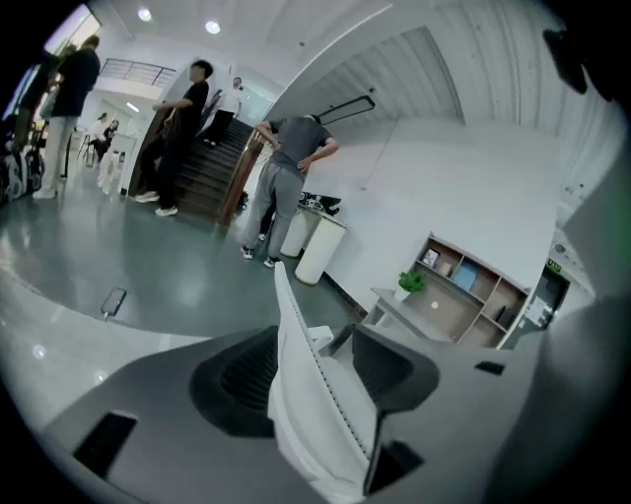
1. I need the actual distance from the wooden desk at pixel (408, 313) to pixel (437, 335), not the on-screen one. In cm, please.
23.0 cm
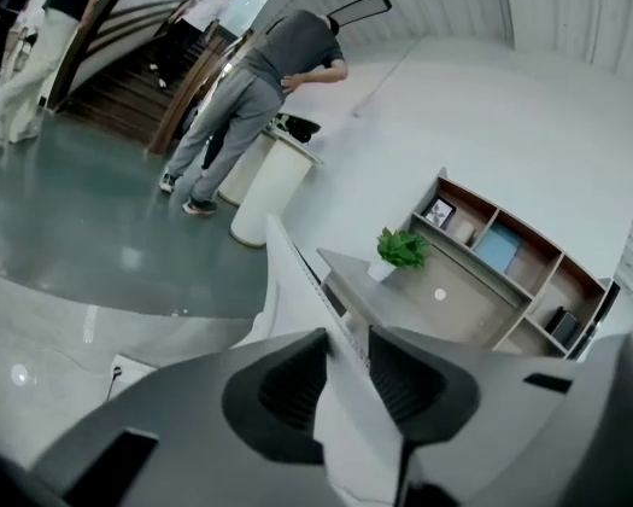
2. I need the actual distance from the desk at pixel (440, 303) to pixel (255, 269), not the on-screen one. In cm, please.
97.9 cm
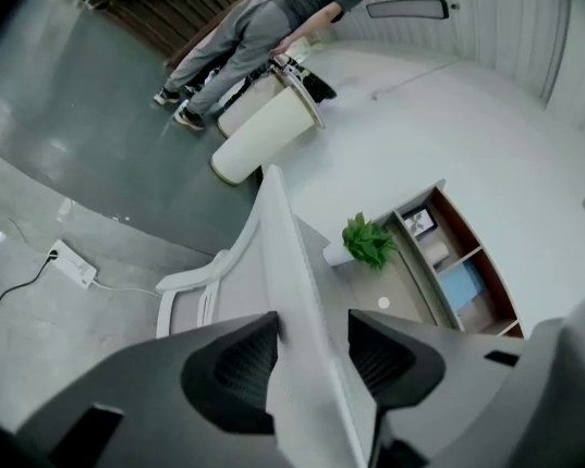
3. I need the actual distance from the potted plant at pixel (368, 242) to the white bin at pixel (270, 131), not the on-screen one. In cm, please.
81.0 cm
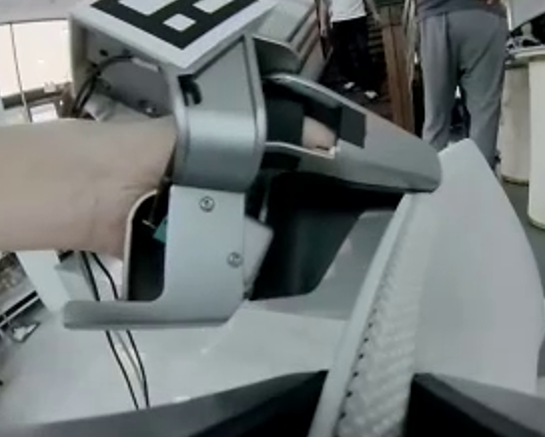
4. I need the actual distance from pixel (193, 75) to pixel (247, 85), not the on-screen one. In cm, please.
1.8 cm
